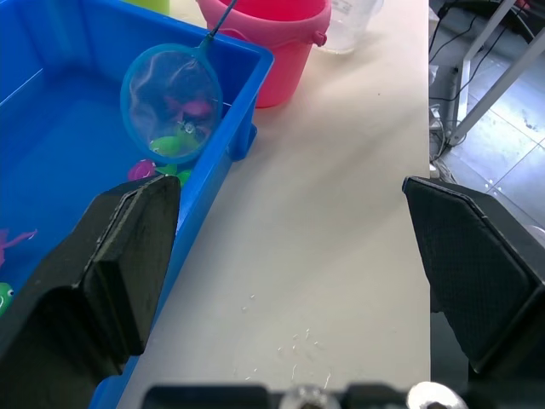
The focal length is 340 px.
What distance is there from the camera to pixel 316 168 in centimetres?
31.7

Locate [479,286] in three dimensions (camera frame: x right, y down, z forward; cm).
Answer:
(4.1, 1.6, 6.5)

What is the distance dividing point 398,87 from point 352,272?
10.59 inches

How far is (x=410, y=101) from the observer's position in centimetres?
40.4

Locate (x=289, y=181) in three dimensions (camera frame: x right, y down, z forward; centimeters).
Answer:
(1.7, -2.0, 30.2)

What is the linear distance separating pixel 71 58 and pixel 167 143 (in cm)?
15.4

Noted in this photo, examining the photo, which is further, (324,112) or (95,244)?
(324,112)

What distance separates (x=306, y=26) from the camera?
0.863 ft

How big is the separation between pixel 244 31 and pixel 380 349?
25.7 centimetres

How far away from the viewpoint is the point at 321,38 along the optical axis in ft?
0.90

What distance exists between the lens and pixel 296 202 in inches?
11.47

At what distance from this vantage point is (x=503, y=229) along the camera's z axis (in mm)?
63

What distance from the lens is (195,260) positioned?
24.6 centimetres

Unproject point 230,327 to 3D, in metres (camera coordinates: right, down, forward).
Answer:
(-0.027, 0.083, 0.226)

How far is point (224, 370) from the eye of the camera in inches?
8.31

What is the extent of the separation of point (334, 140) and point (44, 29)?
26.9cm

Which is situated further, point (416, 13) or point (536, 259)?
point (416, 13)

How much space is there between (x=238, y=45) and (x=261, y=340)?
21.1cm

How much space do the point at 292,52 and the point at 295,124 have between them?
7.7cm

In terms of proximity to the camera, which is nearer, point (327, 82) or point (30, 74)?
point (30, 74)

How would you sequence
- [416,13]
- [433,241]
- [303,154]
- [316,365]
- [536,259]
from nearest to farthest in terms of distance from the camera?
[536,259]
[433,241]
[316,365]
[303,154]
[416,13]

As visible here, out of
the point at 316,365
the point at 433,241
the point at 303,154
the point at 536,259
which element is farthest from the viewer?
the point at 303,154

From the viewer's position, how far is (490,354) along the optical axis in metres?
0.06
